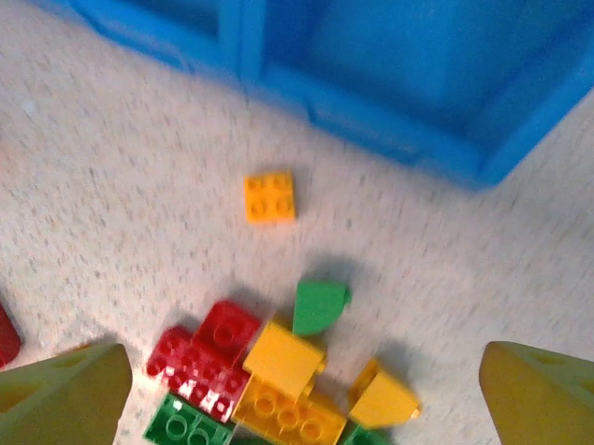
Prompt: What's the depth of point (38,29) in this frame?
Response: 27.8 centimeters

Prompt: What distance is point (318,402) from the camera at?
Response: 22.4 centimeters

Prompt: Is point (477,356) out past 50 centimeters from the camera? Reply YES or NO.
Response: NO

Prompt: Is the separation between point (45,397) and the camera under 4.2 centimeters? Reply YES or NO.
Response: NO

